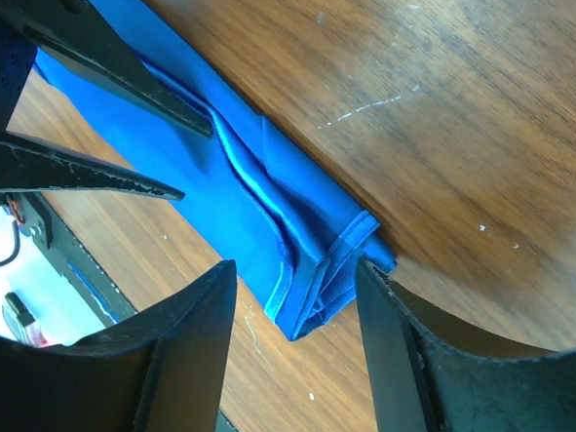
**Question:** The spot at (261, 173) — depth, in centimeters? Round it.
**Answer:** 17

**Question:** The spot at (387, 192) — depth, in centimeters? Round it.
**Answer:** 15

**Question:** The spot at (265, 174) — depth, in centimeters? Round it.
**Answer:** 17

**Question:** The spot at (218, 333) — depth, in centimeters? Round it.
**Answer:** 11

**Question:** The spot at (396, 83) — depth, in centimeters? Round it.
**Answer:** 13

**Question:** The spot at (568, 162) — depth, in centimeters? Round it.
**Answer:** 11

